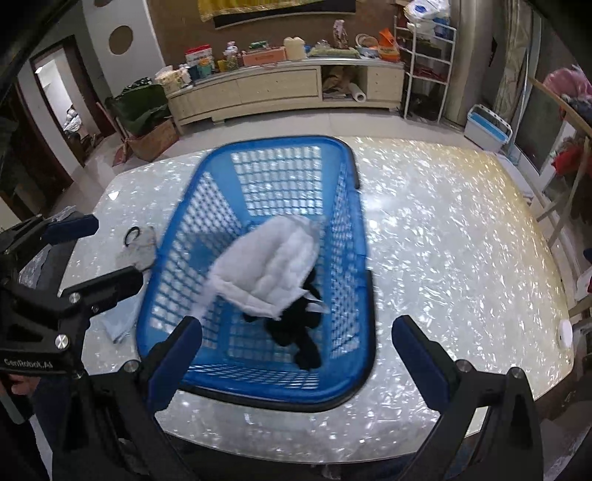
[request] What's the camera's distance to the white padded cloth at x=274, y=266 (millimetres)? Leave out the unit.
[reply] 218
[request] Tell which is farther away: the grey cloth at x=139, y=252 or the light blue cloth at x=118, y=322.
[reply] grey cloth
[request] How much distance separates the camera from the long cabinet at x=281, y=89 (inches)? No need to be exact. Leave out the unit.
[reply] 49
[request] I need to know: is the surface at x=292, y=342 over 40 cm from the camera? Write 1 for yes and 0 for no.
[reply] 0
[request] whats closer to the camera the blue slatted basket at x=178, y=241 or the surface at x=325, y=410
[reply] surface at x=325, y=410
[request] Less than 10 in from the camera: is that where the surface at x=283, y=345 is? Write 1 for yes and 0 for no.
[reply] 1
